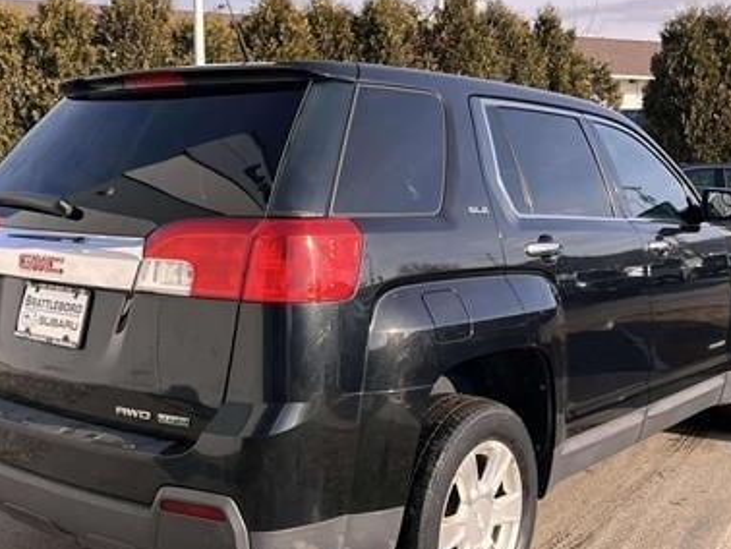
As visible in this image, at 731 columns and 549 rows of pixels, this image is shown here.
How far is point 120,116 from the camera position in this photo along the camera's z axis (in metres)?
3.31

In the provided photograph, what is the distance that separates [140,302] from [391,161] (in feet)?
3.02

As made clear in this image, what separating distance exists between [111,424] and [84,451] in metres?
0.11

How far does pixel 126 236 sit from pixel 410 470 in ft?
3.68

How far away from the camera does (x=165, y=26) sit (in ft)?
53.3

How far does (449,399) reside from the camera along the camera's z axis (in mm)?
3259

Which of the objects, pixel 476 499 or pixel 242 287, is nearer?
pixel 242 287

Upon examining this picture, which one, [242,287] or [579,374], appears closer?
[242,287]

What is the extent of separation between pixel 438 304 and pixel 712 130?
21.4 metres

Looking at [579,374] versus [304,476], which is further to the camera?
[579,374]

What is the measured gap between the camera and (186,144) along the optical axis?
3.04 metres

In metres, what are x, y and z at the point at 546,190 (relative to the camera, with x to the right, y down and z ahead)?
(0.72, -0.33, 3.88)

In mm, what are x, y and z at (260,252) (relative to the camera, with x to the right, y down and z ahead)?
(-291, -61, 2669)

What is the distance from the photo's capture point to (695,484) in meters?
4.85

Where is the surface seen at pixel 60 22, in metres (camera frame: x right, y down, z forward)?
(-4.77, -3.95, 15.11)

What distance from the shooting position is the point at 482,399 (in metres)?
3.36

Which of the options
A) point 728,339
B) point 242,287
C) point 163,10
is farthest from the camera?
point 163,10

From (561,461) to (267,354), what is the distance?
63.5 inches

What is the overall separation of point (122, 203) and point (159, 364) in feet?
1.79

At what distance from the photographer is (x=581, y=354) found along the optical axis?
12.6ft

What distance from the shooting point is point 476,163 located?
137 inches

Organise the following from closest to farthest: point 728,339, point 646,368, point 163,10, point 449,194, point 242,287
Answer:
point 242,287 → point 449,194 → point 646,368 → point 728,339 → point 163,10

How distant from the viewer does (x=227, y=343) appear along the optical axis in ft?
8.79
